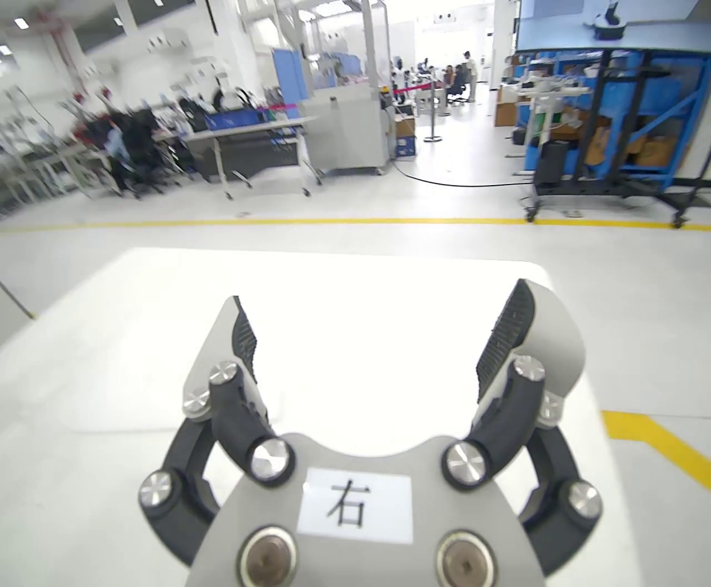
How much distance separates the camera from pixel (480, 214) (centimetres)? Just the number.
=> 211.5
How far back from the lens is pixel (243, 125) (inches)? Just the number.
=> 106.3
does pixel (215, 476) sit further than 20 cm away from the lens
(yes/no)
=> yes
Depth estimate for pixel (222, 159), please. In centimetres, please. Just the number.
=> 303.0
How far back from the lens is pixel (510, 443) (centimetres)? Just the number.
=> 6.2
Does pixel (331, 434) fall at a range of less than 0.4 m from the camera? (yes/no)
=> yes
